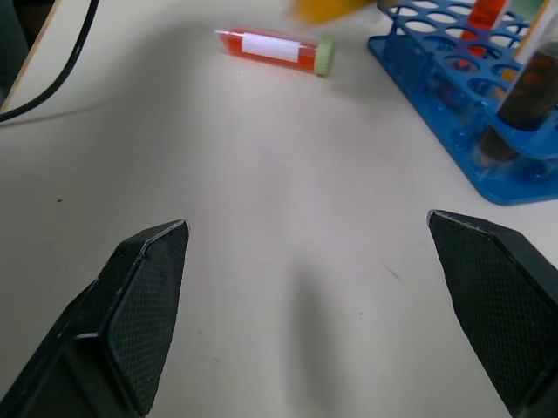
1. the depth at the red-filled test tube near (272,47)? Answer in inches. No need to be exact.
12 in
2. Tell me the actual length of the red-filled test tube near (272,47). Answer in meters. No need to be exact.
0.10 m
